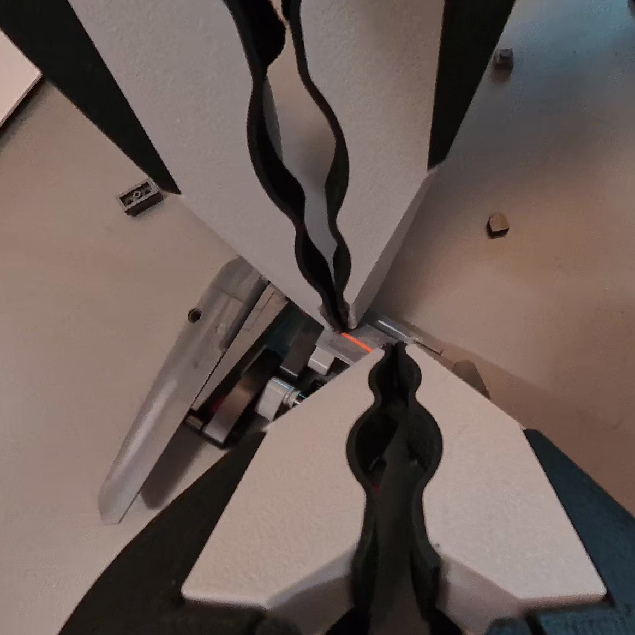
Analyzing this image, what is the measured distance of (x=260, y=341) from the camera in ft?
0.52

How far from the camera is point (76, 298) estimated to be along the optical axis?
199mm

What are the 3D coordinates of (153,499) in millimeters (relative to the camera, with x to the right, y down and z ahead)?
(-59, 68, 165)

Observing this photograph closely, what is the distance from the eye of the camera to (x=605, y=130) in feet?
0.64

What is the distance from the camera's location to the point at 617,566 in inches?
2.14

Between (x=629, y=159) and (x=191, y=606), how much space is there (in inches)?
9.10

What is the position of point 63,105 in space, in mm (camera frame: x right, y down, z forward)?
(-105, -86, 234)

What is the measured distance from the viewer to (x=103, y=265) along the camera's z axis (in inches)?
7.99

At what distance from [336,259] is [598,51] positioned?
185 mm

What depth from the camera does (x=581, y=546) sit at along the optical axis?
0.06 metres

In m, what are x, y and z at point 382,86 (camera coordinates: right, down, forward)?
(0.014, -0.043, 0.092)

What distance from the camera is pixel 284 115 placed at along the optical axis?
219 mm

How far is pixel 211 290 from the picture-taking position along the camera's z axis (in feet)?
0.55

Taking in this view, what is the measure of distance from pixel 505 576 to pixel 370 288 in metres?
0.09

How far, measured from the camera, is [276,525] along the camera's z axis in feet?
0.23
